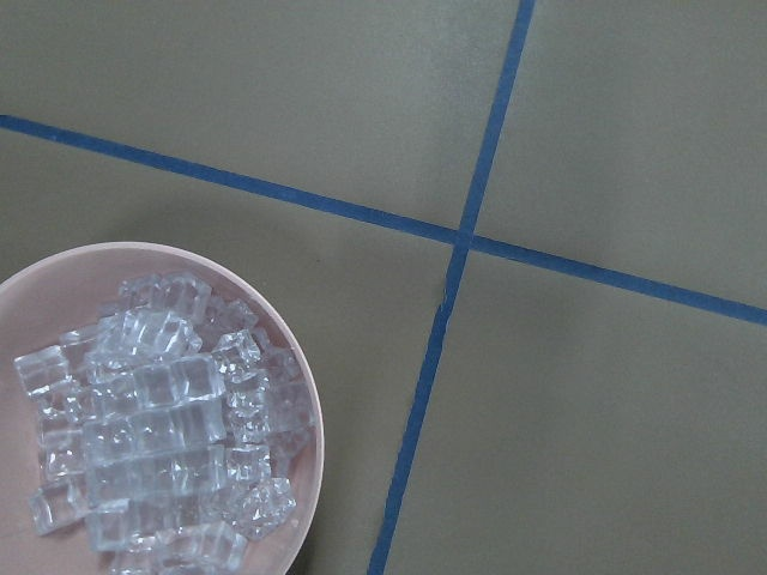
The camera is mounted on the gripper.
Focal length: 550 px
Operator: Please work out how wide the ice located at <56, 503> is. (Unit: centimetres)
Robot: 3.0 centimetres
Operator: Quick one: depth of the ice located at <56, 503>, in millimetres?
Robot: 315 millimetres
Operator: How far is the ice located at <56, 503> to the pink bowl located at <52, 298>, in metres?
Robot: 0.118 metres
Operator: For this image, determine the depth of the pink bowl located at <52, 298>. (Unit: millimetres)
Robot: 301 millimetres
